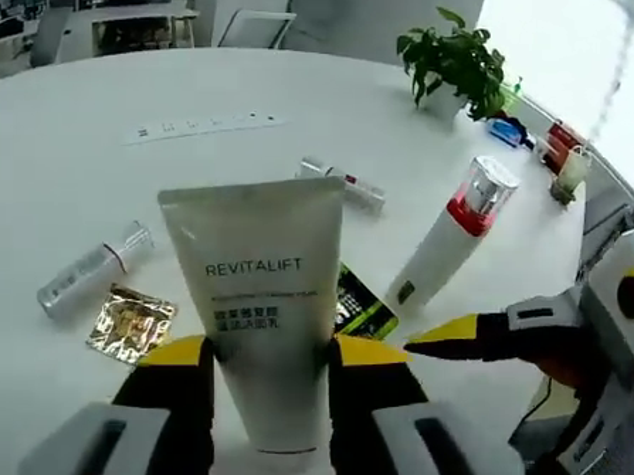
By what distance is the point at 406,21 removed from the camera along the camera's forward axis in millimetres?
2076

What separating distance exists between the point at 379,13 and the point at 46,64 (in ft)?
9.116

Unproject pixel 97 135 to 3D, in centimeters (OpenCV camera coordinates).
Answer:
(-33.9, -15.3, 35.3)

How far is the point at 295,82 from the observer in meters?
0.712

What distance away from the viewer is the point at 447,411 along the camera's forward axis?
61 mm

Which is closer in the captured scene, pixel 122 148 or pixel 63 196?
pixel 63 196

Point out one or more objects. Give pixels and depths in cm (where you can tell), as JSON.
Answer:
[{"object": "red-collared pump bottle", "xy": [443, 234], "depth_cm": 22.4}, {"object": "green-and-black sachet", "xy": [362, 305], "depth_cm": 28.2}, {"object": "small tube", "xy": [342, 185]}, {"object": "clear bottle", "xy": [97, 270]}, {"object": "gold sachet", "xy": [132, 323], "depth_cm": 20.4}, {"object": "white REVITALIFT tube", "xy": [260, 302], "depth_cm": 9.5}]

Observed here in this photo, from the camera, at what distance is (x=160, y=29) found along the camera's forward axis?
7.706ft

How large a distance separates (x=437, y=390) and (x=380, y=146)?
0.442 m

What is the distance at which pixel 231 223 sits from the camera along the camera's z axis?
0.282 feet

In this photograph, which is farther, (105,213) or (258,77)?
(258,77)

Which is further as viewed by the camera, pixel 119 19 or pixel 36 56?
pixel 119 19

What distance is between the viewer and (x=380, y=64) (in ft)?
4.291

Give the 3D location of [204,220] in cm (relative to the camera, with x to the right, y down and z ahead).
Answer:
(-3.3, -0.5, 8.5)

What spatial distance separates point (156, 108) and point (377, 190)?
0.412 meters

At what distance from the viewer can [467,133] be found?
0.828m

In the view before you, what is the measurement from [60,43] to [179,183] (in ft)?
5.681

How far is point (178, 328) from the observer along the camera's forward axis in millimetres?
218
